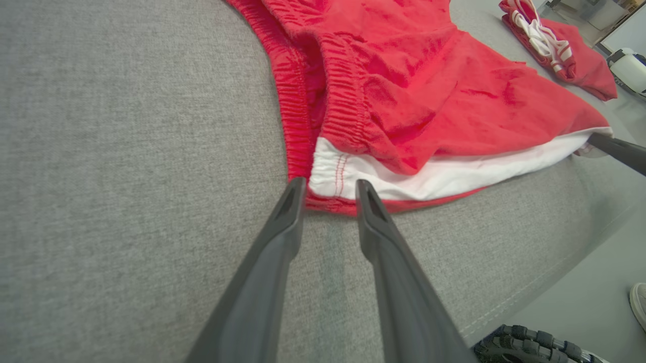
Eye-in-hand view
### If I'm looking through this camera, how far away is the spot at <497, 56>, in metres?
Around 0.239 m

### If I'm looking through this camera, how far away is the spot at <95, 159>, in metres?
Around 0.096 m

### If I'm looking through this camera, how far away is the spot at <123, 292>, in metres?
Around 0.083 m

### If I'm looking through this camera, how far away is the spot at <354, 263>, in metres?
Around 0.115 m

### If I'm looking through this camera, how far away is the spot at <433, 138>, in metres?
Around 0.155 m

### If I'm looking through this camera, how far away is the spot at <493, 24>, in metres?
Around 0.358 m

